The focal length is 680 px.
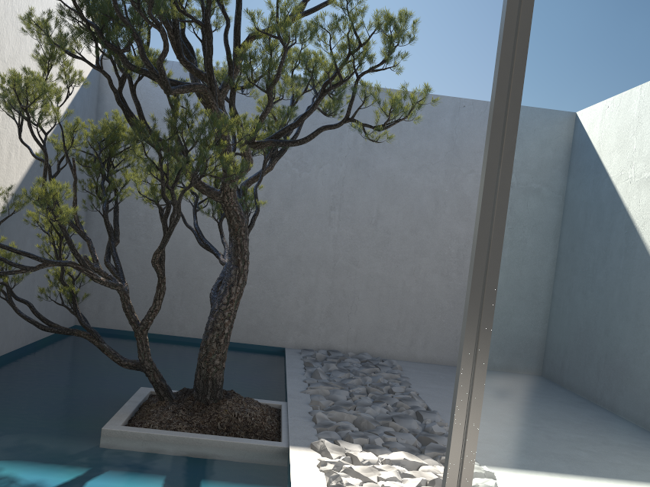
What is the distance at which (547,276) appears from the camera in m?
1.08

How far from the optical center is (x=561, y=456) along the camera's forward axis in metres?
1.08

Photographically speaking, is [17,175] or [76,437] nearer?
[76,437]

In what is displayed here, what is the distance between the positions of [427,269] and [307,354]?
5.05 feet

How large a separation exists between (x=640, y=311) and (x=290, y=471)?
242 cm

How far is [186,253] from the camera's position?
6.84m

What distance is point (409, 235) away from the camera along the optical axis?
699 cm

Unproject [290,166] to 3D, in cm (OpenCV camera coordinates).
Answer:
(-35, -78, 690)

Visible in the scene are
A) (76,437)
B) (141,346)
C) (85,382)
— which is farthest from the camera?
(85,382)

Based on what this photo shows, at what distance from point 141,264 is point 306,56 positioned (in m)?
3.38

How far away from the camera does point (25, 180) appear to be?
16.7 feet

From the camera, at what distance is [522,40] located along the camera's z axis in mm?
1060

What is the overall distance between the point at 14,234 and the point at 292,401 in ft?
7.91

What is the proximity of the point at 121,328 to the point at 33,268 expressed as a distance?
11.5ft

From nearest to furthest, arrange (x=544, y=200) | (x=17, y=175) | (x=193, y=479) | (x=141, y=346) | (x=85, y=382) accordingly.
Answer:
1. (x=544, y=200)
2. (x=193, y=479)
3. (x=141, y=346)
4. (x=85, y=382)
5. (x=17, y=175)

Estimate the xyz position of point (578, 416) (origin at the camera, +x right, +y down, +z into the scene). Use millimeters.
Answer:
(406, 277, 1081)

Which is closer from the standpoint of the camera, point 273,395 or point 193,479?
point 193,479

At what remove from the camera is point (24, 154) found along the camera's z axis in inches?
198

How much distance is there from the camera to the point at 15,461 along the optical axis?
3.02 metres

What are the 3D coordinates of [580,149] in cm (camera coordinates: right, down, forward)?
(40, -15, 108)

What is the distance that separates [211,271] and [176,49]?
11.7 feet

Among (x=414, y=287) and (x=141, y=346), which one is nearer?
(x=141, y=346)

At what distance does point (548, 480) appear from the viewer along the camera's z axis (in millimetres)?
1080
